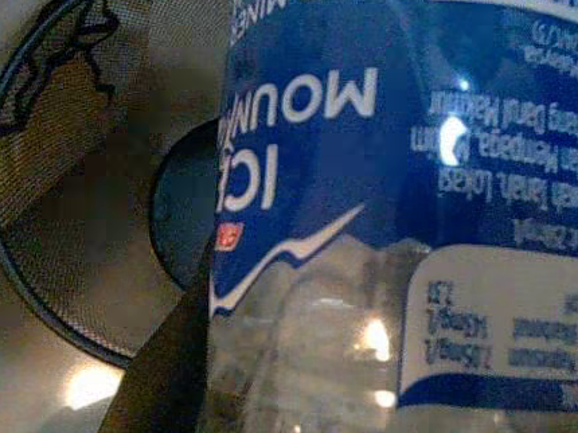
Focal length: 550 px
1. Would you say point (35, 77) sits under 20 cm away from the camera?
nope
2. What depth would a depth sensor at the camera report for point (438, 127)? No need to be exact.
6 cm
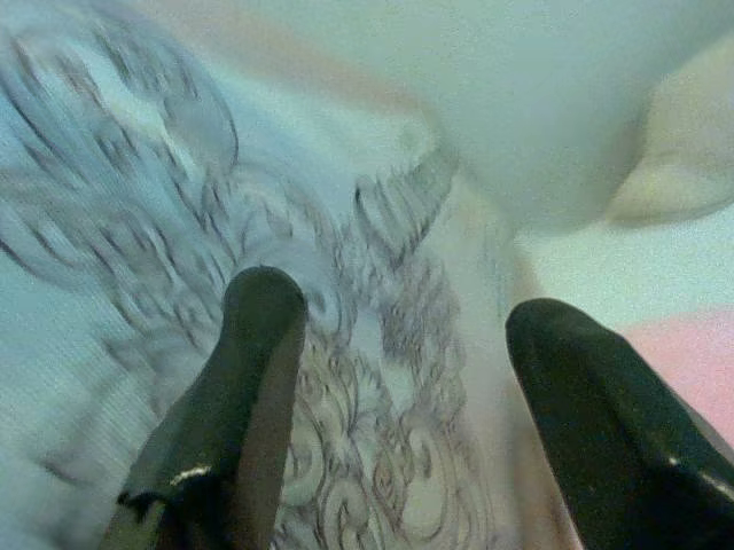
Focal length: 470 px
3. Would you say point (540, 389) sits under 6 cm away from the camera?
nope
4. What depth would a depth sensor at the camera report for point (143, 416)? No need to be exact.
10 cm
